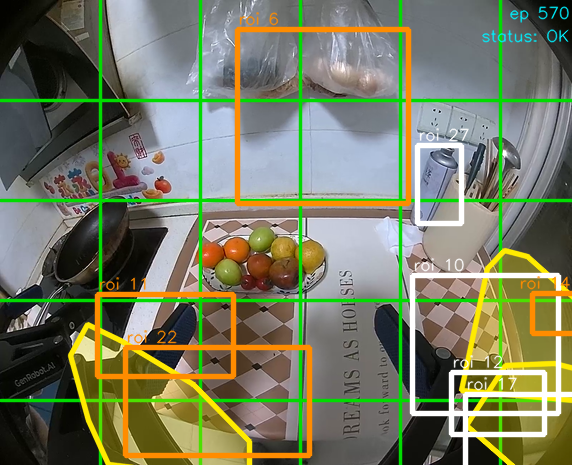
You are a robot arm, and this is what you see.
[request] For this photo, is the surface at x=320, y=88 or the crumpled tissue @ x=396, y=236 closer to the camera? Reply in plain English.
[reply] The surface at x=320, y=88 is closer.
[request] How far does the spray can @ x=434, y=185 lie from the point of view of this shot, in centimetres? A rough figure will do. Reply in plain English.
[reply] It's 43 centimetres away.
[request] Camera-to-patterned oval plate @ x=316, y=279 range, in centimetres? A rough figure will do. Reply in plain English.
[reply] About 44 centimetres from the camera.
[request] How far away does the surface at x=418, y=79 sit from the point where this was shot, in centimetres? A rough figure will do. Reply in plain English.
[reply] Around 31 centimetres.
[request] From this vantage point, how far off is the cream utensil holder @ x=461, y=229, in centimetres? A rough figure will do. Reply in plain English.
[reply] The depth is 36 centimetres.
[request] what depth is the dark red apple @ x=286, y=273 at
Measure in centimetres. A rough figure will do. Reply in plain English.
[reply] I'd estimate 41 centimetres.
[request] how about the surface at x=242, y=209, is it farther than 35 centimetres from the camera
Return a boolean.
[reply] True
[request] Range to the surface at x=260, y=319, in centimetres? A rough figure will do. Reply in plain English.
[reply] Its depth is about 42 centimetres.
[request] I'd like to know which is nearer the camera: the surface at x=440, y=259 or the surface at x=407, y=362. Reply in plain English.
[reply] The surface at x=407, y=362 is in front.
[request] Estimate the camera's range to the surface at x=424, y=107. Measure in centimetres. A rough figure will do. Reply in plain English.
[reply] I'd estimate 36 centimetres.
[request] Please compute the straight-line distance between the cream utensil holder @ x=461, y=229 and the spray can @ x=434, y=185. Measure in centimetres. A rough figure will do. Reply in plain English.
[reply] Around 13 centimetres.
